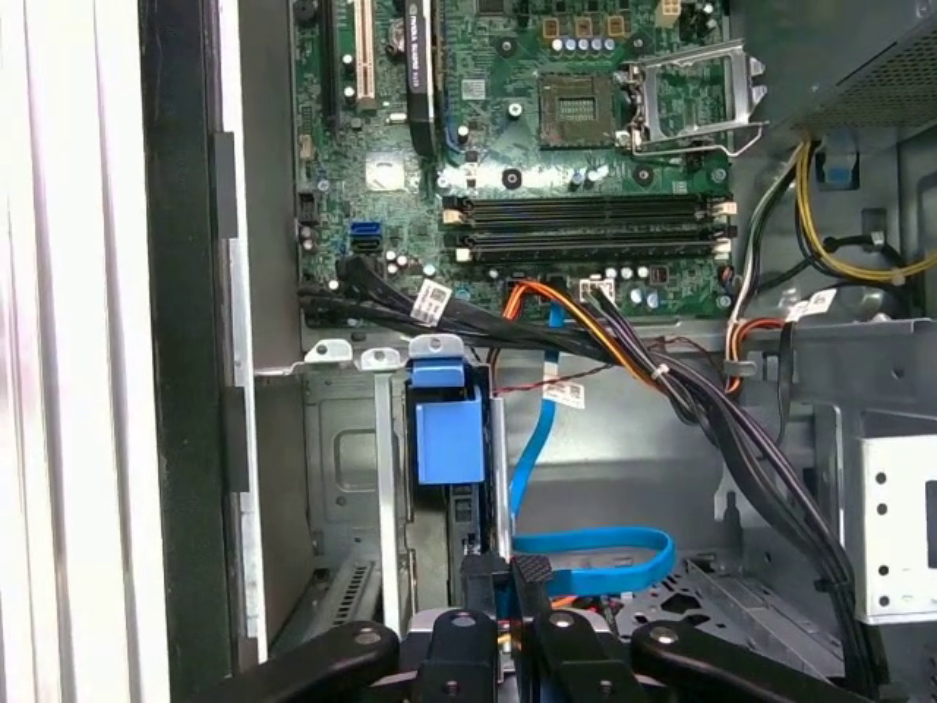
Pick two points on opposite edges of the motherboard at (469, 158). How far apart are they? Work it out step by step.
Real size ≈ 24.7 cm
Opposite edges: (296, 158), (728, 158)
Apparent size = 728 - 296 = 432 px
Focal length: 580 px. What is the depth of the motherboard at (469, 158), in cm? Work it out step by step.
Depth = focal length * real size / apparent size = 580 * 24.7 / 432 = 33.2 cm
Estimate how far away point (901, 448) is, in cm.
18.7
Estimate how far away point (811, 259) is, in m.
0.308
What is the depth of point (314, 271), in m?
0.325
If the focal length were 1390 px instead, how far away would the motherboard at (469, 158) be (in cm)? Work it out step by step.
Depth = focal length * real size / apparent size = 1390 * 24.7 / 432 = 79.5 cm
